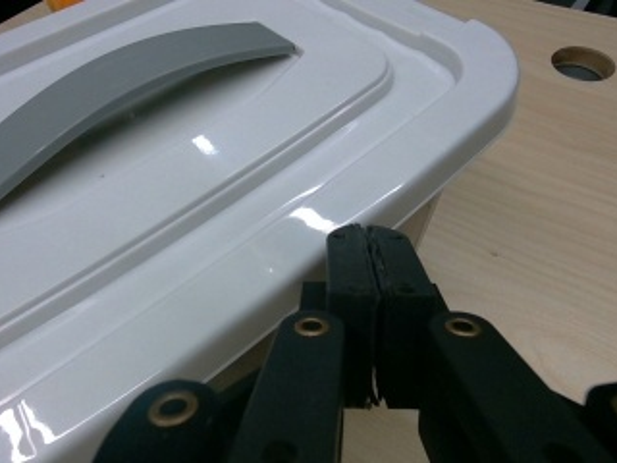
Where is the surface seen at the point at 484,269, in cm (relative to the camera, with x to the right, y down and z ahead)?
(10.3, 2.2, 24.1)

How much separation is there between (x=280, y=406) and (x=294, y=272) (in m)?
0.044

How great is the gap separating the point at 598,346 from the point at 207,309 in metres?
0.209

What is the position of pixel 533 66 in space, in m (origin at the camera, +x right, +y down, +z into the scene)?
(0.189, -0.139, 0.342)

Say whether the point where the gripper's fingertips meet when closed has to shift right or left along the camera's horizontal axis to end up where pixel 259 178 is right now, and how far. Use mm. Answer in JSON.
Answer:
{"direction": "left", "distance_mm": 29}

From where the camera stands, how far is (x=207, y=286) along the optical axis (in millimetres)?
95

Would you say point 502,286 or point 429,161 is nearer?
point 429,161

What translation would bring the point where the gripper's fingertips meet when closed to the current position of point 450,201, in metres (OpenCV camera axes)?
(0.079, -0.026, 0.159)

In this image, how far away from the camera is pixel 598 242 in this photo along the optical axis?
0.242 metres

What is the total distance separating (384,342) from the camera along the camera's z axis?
77 mm

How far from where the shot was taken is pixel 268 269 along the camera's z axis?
0.317 ft

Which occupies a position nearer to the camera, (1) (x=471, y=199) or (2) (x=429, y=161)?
(2) (x=429, y=161)

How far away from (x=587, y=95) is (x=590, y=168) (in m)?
0.081

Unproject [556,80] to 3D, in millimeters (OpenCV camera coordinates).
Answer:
(202, -123, 330)

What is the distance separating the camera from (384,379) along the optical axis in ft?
0.258

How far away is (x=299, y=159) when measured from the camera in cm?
14.5

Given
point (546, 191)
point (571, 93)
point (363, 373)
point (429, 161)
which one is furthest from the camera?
point (571, 93)

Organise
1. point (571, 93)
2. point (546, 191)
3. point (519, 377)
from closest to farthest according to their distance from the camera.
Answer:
point (519, 377) < point (546, 191) < point (571, 93)

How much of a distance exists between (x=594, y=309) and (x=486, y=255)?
0.062m

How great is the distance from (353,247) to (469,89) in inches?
3.87

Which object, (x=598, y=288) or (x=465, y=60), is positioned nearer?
(x=465, y=60)

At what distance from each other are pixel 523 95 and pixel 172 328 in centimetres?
33.2

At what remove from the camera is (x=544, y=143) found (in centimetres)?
29.1

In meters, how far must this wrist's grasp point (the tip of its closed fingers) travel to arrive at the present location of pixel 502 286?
0.157

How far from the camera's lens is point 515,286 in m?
0.232

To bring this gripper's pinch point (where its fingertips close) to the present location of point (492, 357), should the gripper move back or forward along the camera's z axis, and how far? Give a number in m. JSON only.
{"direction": "back", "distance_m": 0.051}

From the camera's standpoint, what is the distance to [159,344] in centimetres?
8.7
